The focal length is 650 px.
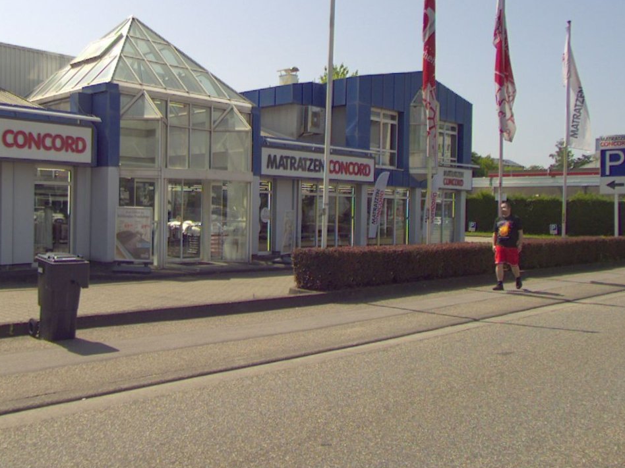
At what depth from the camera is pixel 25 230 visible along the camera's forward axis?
14719mm

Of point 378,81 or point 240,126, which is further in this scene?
point 378,81

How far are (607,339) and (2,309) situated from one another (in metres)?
8.00

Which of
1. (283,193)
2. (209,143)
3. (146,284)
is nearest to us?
(146,284)

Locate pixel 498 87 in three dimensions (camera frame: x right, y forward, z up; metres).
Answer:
(4.69, 18.33, 3.70)

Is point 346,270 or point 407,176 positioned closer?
point 346,270

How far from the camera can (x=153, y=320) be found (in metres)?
8.33

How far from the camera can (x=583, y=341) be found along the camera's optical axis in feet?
29.3

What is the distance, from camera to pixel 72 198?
15.9m

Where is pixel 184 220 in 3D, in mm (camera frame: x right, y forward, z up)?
(-4225, 21407, 410)

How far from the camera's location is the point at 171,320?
8.48 m

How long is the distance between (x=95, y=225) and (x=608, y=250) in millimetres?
16412

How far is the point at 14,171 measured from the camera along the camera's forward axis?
47.3ft

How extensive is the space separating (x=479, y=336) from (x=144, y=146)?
55.3 feet

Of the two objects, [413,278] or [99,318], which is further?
[413,278]

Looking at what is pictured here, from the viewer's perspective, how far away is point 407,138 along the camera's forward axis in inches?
1101

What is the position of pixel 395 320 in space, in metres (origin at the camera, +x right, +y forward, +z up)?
(1.15, 10.06, -1.22)

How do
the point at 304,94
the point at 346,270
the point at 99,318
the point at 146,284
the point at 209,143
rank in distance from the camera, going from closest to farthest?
the point at 99,318, the point at 346,270, the point at 146,284, the point at 209,143, the point at 304,94

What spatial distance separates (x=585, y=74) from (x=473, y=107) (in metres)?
11.1

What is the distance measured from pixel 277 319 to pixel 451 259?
690cm

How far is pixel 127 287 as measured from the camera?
40.4 feet

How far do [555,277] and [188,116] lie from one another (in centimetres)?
1184

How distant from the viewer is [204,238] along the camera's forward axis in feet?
62.1
